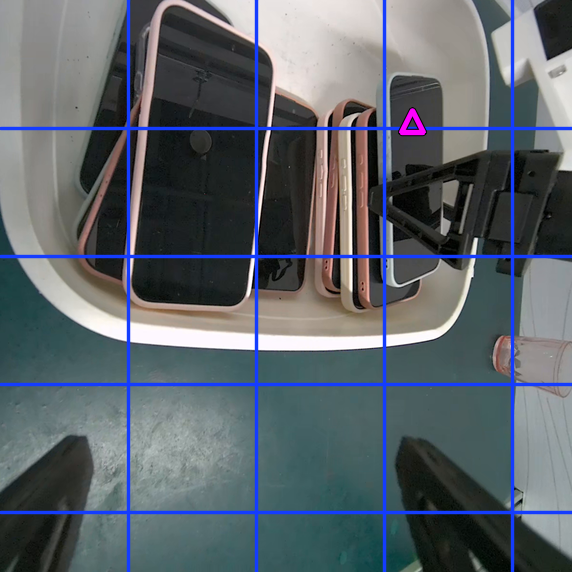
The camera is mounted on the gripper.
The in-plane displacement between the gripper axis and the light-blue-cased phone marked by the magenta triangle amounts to 132 mm to the right and 75 mm up.
